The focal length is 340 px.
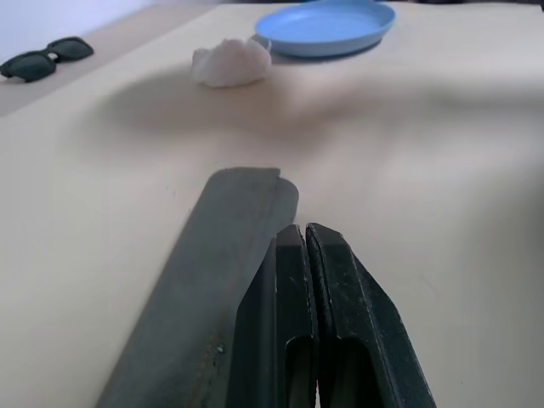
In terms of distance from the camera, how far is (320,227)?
8.5cm

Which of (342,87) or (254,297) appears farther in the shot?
(342,87)

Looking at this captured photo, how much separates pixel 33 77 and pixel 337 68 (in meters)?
0.439

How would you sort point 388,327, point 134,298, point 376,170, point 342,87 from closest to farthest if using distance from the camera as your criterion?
1. point 388,327
2. point 134,298
3. point 376,170
4. point 342,87

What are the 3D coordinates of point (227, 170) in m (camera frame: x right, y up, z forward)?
(-0.034, 0.027, 0.260)

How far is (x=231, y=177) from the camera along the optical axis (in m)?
0.250

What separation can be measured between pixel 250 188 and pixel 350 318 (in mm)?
175

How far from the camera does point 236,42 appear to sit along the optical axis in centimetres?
36.8

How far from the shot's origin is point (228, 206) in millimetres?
218

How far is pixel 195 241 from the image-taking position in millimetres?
200

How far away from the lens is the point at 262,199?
219 mm

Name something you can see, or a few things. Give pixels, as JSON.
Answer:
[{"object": "case", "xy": [212, 280]}]

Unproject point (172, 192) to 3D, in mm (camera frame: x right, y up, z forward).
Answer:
(-73, 9, 249)

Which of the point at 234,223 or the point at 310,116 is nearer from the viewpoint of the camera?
the point at 234,223

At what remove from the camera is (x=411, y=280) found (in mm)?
175

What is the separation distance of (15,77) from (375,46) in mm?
534

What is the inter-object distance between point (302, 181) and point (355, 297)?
0.588ft

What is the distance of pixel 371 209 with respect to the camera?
0.702 ft
